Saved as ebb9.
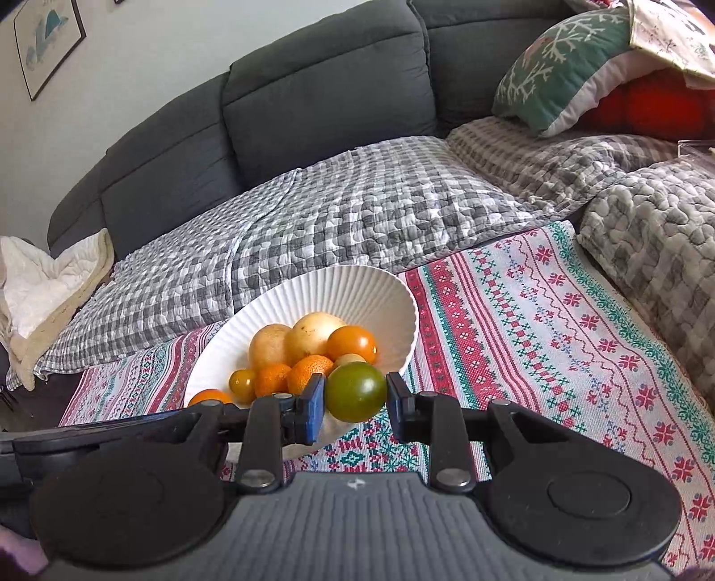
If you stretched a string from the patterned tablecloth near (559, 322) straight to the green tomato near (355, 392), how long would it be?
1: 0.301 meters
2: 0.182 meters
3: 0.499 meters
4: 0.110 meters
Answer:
2: 0.182 meters
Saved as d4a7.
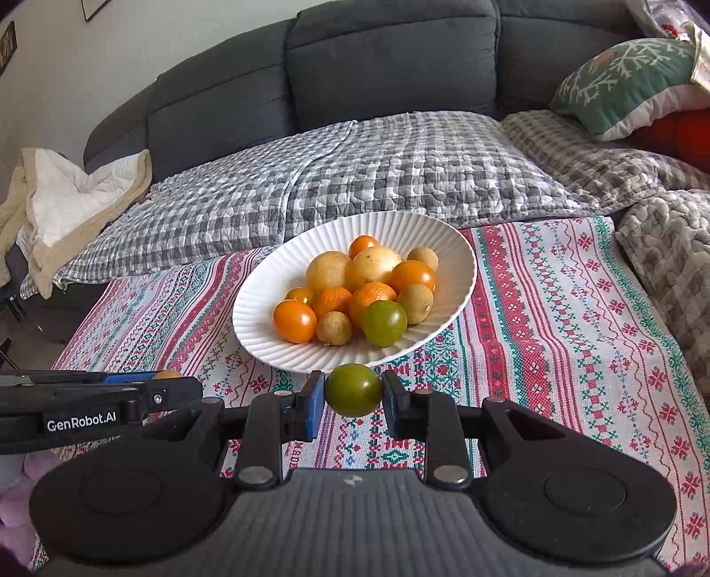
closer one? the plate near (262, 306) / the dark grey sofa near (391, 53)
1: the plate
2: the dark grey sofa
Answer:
1: the plate
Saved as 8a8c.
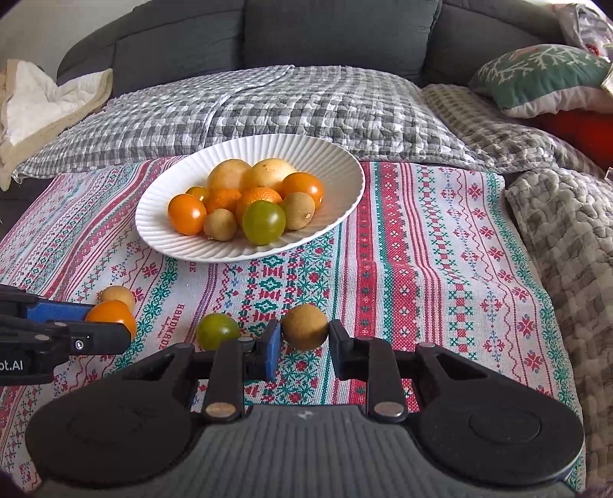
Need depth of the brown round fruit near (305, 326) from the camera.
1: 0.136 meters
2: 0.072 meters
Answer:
1: 0.136 meters
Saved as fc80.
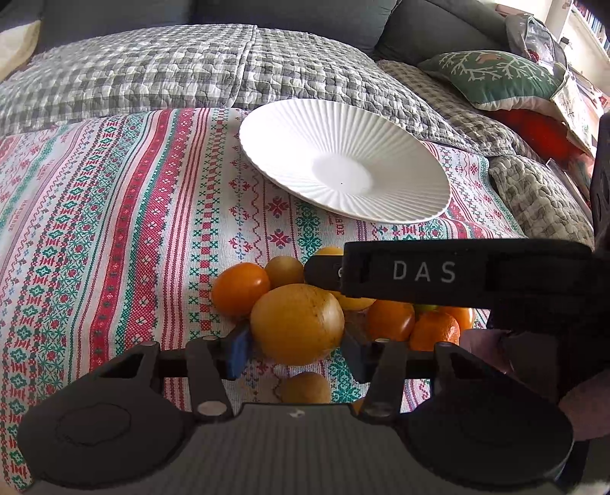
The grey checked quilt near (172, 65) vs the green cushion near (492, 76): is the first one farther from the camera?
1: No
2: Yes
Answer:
1: No
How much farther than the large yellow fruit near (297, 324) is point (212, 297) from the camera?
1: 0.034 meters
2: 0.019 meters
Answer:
1: 0.034 meters
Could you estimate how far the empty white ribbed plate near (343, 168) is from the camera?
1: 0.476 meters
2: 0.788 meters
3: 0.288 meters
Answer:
3: 0.288 meters
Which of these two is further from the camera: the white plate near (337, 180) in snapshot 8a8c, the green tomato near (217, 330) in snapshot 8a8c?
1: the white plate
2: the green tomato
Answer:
1: the white plate
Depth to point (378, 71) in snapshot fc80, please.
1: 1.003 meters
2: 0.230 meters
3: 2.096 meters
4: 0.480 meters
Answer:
4: 0.480 meters
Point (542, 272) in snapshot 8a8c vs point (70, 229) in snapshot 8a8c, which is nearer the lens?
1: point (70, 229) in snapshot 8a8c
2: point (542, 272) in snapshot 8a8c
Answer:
2: point (542, 272) in snapshot 8a8c
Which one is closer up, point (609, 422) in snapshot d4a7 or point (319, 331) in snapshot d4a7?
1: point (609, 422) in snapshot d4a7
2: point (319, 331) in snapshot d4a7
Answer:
1: point (609, 422) in snapshot d4a7
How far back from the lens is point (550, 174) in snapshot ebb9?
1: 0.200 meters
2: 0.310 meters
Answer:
2: 0.310 meters
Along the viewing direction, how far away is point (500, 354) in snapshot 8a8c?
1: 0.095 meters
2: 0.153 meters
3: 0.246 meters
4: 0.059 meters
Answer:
2: 0.153 meters
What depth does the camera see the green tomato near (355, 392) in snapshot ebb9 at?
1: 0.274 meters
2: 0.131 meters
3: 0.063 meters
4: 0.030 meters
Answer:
2: 0.131 meters
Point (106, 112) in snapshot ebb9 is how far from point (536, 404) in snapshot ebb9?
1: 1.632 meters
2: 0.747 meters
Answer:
1: 1.632 meters
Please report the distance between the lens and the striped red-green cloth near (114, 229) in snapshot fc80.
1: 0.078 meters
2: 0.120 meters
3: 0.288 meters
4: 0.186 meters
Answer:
4: 0.186 meters
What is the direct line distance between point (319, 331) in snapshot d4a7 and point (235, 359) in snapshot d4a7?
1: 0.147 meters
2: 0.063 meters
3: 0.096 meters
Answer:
3: 0.096 meters
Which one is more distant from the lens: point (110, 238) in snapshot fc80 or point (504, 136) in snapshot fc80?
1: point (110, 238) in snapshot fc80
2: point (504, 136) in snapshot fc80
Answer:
2: point (504, 136) in snapshot fc80
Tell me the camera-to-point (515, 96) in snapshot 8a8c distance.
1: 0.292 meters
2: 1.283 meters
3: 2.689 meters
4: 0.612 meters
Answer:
1: 0.292 meters
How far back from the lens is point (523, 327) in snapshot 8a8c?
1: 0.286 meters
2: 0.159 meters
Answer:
2: 0.159 meters
